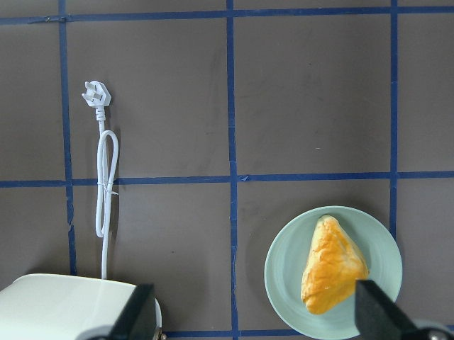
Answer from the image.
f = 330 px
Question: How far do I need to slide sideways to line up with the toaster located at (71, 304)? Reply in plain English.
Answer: Lining my fingers up with the toaster located at (71, 304) takes a sideways move of 8.3 inches to the left.

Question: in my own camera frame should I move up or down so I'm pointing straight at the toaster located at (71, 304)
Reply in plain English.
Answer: To be aimed dead at the toaster located at (71, 304), I should move in my camera view down.

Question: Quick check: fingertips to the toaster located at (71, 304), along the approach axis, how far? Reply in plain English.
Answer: In the gripper's forward direction, the gap from the tips to the toaster located at (71, 304) measures 9.5 inches.

